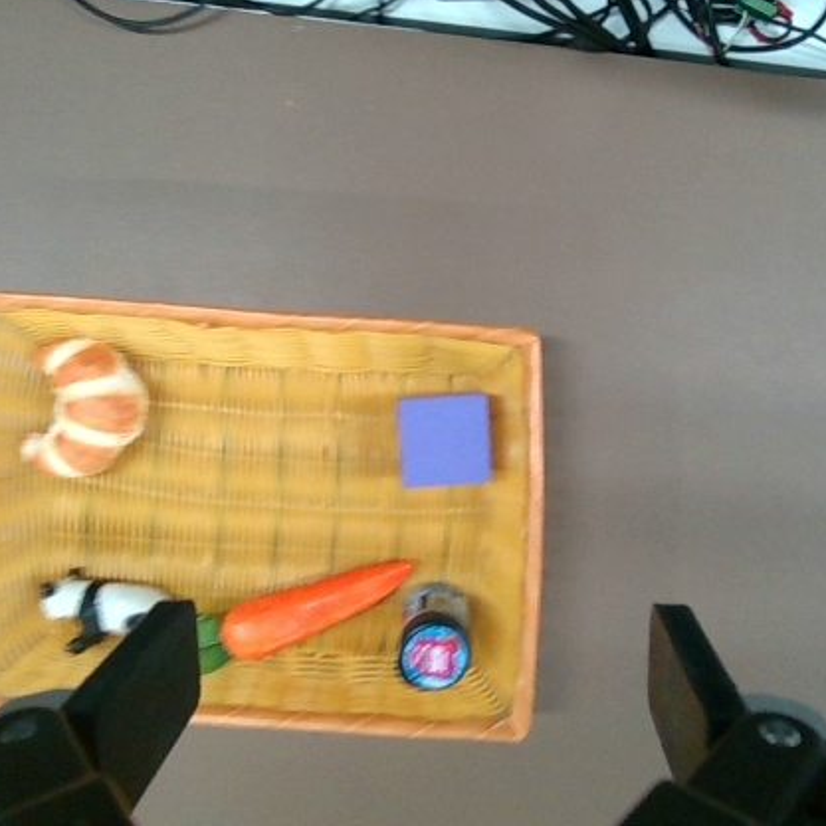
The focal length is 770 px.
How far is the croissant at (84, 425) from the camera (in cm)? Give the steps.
Real size ≈ 9.4 cm
Edge pixels: (76, 475), (99, 342)
Size in the image = √((99 − 76)² + (475 − 342)²) = 135 px
Distance from the camera = focal length × real size ÷ size in the image = 770 × 9.4 ÷ 135 = 53.6 cm
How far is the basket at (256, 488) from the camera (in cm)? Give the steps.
Real size ≈ 27.8 cm
Edge pixels: (233, 724), (252, 314)
Size in the image = √((252 − 233)² + (724 − 314)²) = 410 px
Distance from the camera = focal length × real size ÷ size in the image = 770 × 27.8 ÷ 410 = 52.2 cm
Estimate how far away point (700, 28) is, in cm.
60.0
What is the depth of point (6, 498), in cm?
54.3
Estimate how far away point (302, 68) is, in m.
0.590
